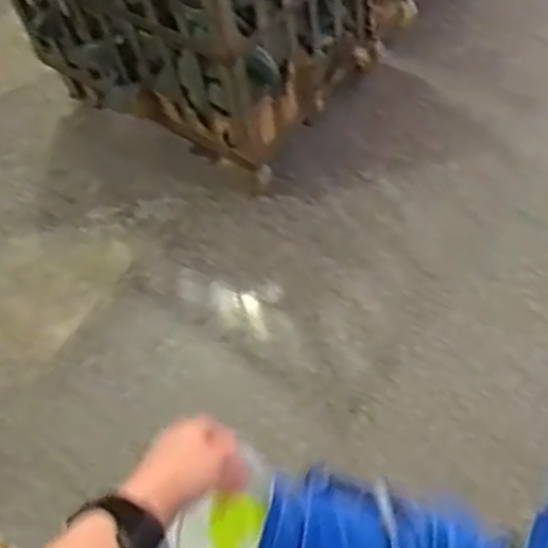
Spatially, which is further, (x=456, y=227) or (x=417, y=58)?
(x=417, y=58)

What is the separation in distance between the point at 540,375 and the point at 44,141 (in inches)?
55.58

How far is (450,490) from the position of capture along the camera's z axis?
1.393 m

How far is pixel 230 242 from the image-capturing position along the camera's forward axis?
1.705 metres

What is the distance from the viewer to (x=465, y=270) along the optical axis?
1538 millimetres

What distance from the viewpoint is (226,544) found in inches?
29.14

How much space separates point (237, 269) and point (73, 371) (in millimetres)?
386

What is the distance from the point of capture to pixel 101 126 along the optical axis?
188.1 cm

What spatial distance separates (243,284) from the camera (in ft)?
5.370

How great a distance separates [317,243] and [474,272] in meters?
0.348

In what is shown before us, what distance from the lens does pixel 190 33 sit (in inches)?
53.60

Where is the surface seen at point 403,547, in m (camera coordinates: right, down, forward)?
(0.116, 0.241, 0.684)

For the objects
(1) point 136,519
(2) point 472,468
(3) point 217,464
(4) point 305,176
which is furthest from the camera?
(4) point 305,176

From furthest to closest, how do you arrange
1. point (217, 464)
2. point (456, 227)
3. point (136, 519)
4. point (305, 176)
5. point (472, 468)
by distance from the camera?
point (305, 176)
point (456, 227)
point (472, 468)
point (217, 464)
point (136, 519)

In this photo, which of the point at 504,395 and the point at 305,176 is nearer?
the point at 504,395

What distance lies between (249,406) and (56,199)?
73.7 centimetres

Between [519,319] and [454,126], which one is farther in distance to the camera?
[454,126]

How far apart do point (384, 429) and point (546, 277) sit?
0.446 m

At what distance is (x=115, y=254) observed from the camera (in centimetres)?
172.3

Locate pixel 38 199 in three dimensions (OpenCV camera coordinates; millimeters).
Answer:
(-560, -184, 1859)

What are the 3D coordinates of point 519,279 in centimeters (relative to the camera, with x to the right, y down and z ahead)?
(50.4, 1.4, 149.8)

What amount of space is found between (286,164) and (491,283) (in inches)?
21.19

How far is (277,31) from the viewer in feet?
4.581
